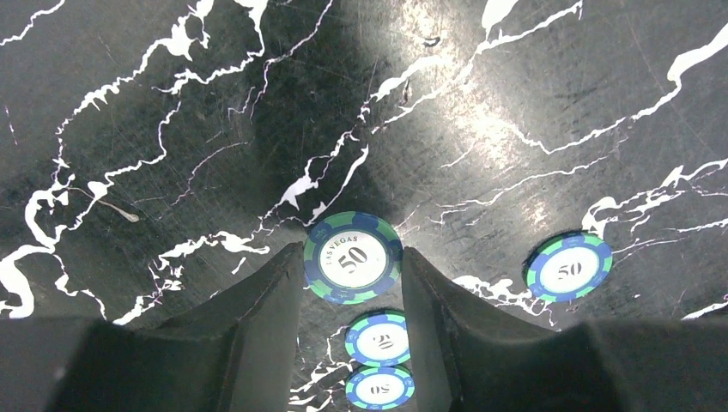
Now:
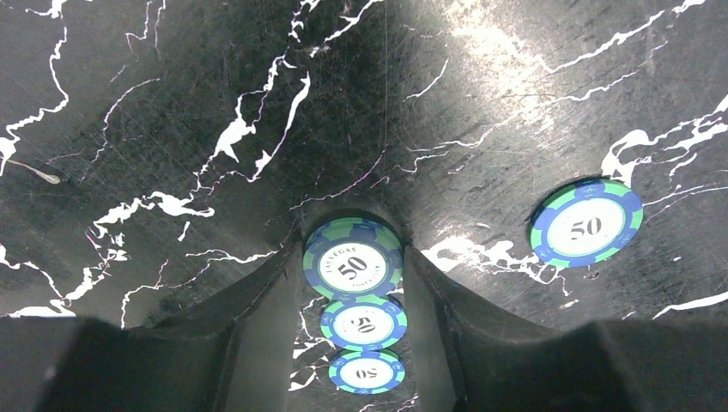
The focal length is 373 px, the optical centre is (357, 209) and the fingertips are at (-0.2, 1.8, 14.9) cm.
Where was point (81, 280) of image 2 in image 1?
[131, 307]
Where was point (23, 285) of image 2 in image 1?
[75, 311]
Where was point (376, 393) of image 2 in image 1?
[386, 409]
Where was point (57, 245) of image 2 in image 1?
[119, 275]
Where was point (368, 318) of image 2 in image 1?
[388, 335]
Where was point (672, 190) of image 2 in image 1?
[633, 242]
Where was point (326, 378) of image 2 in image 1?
[341, 399]
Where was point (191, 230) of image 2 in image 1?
[245, 265]
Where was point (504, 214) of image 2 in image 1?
[507, 257]
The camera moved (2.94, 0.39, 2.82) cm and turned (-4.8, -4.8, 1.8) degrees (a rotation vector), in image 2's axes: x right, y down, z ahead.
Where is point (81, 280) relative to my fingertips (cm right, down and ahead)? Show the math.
In image 1: (131, 307)
Lens distortion: small
Corrected for the turn = (131, 307) rotated by (4.8, 4.8, -1.8) degrees = (178, 277)
Parallax in x = 178 - 81 = 97 px
Pixels from centre = 178 - 357 = -179 px
Depth = (focal length × move right - pixels from centre × move ahead) / parallax = (373 × 2.94 - (-179) × 2.82) / 97 = (1096.62 - (-504.78)) / 97 = 1601.4 / 97 = 16.5 cm
Right of the camera ≈ -12.4 cm
Down from the camera ≈ 3.2 cm
Offset = (right, down, depth) - fingertips = (-12.4, 3.2, 16.5) - (-0.2, 1.8, 14.9) = (-12.2, 1.4, 1.6) cm
Between the fingers? no
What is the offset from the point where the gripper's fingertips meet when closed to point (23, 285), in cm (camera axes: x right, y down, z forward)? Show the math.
In image 1: (75, 311)
Lens distortion: small
Corrected for the turn = (75, 311) rotated by (4.8, 4.8, -1.8) degrees = (129, 281)
Parallax in x = 129 - 23 = 106 px
Pixels from centre = 129 - 357 = -228 px
Depth = (focal length × move right - pixels from centre × move ahead) / parallax = (373 × 2.94 - (-228) × 2.82) / 106 = (1096.62 - (-642.96)) / 106 = 1739.58 / 106 = 16.4 cm
Right of the camera ≈ -14.9 cm
Down from the camera ≈ 3.4 cm
Offset = (right, down, depth) - fingertips = (-14.9, 3.4, 16.4) - (-0.2, 1.8, 14.9) = (-14.7, 1.6, 1.5) cm
Between the fingers? no
